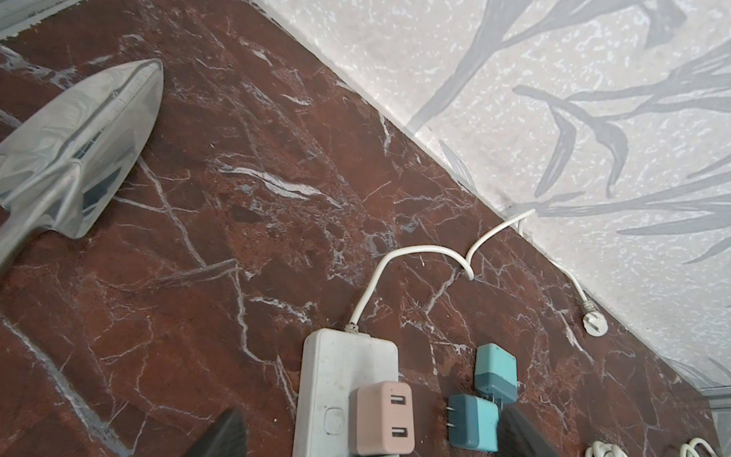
Operator: Estimate the distance that separates the spot at [571, 110] and the metal trowel @ [69, 154]. Measure in mm. Number only.
Robot: 513
Operator: What's the depth to the metal trowel @ [69, 154] in mm? Number only.
Robot: 251
Operator: If you measured straight from the spot at [284, 34] to the spot at [232, 441] with a ruler, what would you get in mm? Number only.
Robot: 452
Operator: what's the gap in depth from the spot at [118, 56] to the spot at [571, 110]
Measure in mm. Number only.
Robot: 139
